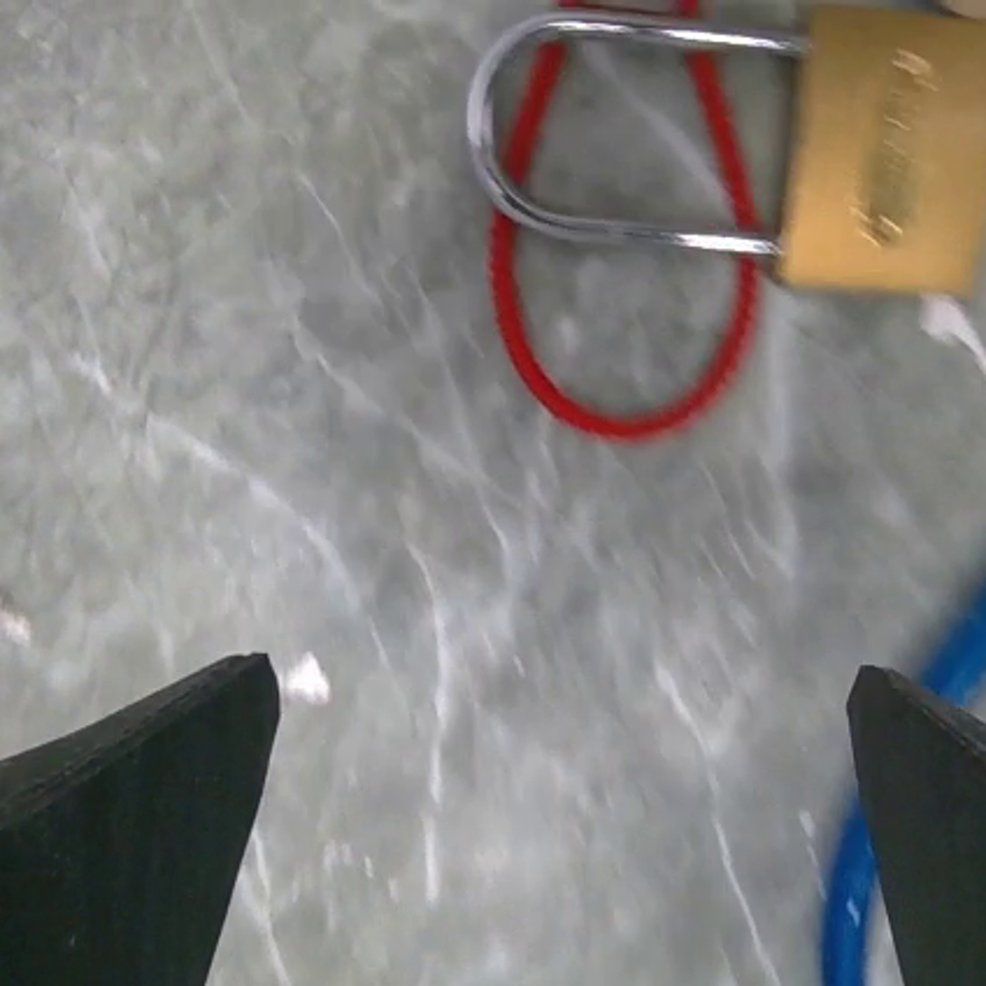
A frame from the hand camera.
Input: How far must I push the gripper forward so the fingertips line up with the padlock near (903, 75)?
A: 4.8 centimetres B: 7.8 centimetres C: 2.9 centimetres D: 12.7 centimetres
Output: D: 12.7 centimetres
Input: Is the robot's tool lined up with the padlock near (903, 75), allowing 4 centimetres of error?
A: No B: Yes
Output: A: No
